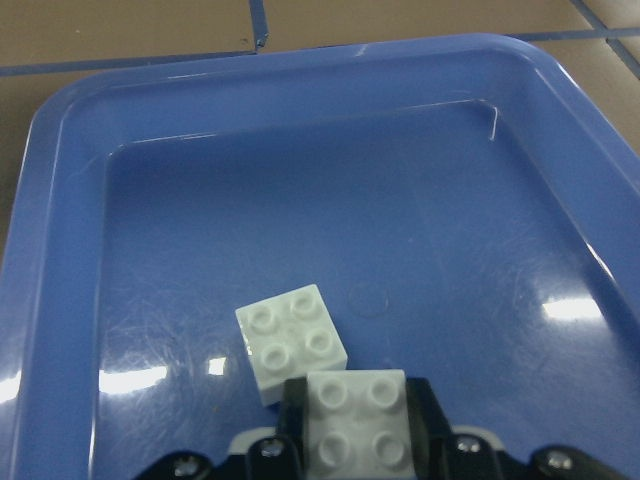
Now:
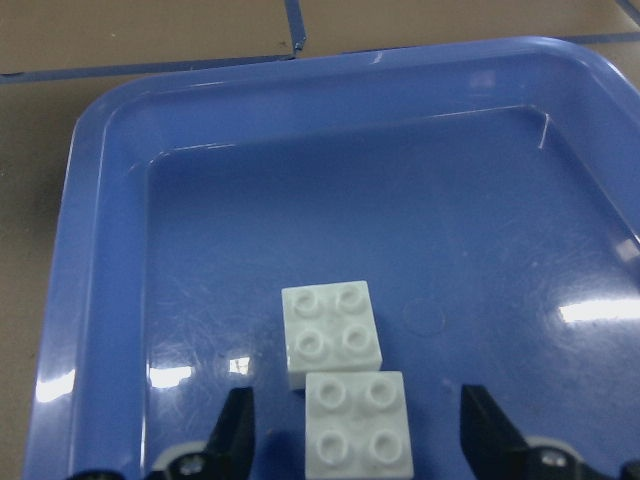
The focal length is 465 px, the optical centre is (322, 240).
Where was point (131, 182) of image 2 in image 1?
[89, 174]
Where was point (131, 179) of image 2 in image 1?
[89, 171]
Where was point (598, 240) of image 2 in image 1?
[538, 227]
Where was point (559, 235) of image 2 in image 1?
[501, 222]
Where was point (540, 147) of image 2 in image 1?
[491, 139]
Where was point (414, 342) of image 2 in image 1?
[358, 324]
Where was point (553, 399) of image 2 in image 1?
[487, 375]
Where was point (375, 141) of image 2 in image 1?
[330, 134]
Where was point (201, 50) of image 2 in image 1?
[164, 46]
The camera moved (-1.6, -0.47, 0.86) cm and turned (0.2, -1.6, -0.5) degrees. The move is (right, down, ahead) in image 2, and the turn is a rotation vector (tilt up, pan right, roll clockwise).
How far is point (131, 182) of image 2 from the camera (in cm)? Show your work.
Same point in image 1: (89, 174)
Lens distortion: small
Corrected for the turn = (89, 174) rotated by (-0.2, 1.6, 0.5) degrees = (106, 175)
Shift in x = 106 - 131 = -25 px
Pixels from centre = 106 - 322 = -216 px
Depth = (focal length * move right - pixels from centre * move ahead) / shift = (465 * (-1.6) - (-216) * 0.86) / (-25) = (-744 - (-185.76)) / (-25) = -558.24 / (-25) = 22.3 cm
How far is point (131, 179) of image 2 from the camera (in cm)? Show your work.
Same point in image 1: (89, 171)
Lens distortion: small
Corrected for the turn = (89, 171) rotated by (-0.2, 1.6, 0.5) degrees = (106, 172)
Shift in x = 106 - 131 = -25 px
Pixels from centre = 106 - 322 = -216 px
Depth = (focal length * move right - pixels from centre * move ahead) / shift = (465 * (-1.6) - (-216) * 0.86) / (-25) = (-744 - (-185.76)) / (-25) = -558.24 / (-25) = 22.3 cm
